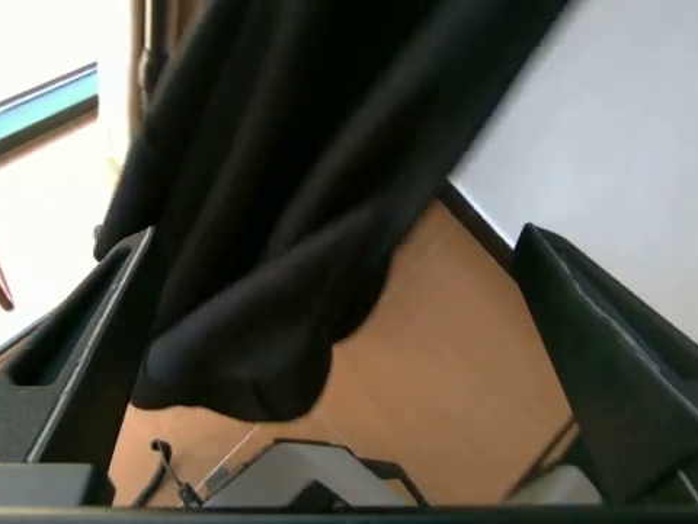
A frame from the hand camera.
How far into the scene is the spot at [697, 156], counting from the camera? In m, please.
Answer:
about 1.151 meters
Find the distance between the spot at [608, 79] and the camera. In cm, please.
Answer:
about 117.9 centimeters
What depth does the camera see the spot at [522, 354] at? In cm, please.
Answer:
about 159.4 centimeters
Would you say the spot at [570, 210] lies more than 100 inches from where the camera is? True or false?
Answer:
false
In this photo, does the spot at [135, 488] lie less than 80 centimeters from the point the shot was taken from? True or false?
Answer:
false
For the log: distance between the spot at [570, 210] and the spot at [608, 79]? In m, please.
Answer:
about 0.378 meters
